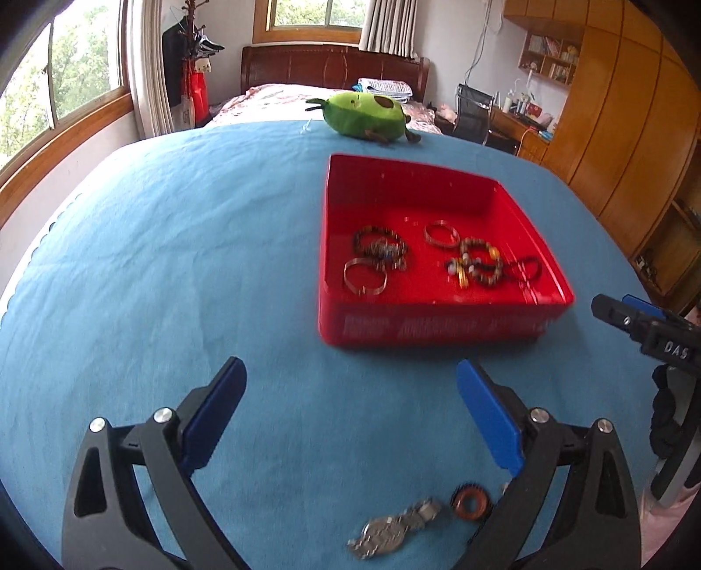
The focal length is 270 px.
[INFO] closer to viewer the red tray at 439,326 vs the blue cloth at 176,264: The red tray.
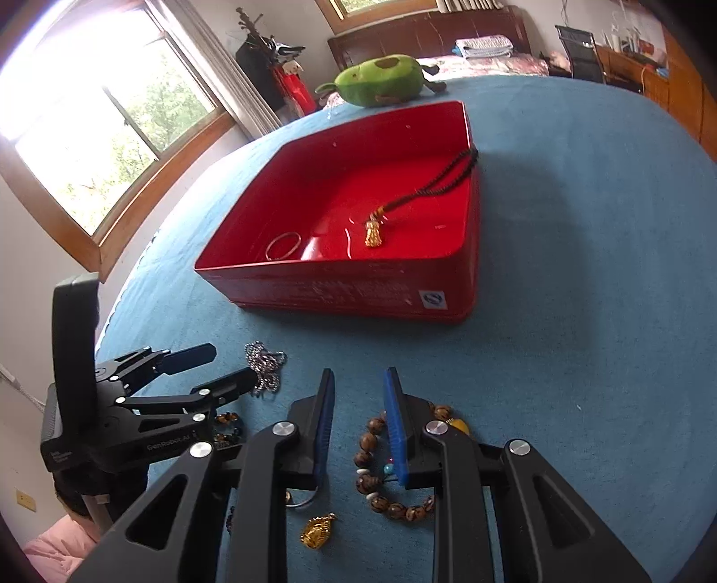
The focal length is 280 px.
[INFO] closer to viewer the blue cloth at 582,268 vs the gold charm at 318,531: The gold charm.
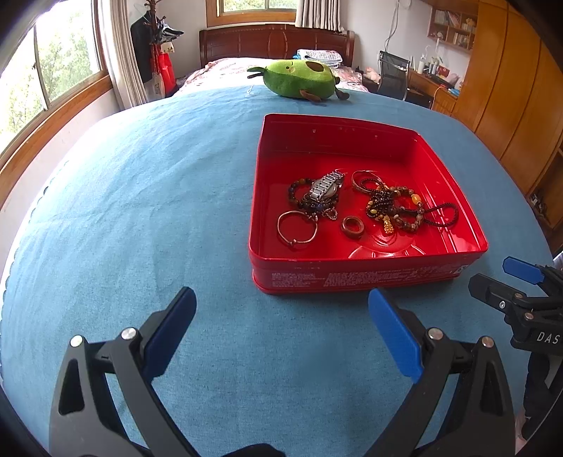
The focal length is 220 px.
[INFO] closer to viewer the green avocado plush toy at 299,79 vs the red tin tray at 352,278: The red tin tray.
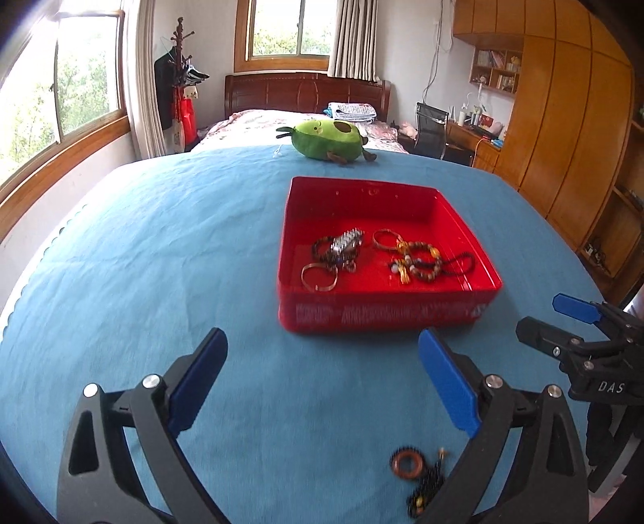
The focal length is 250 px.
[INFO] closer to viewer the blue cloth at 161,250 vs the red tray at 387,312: The red tray.
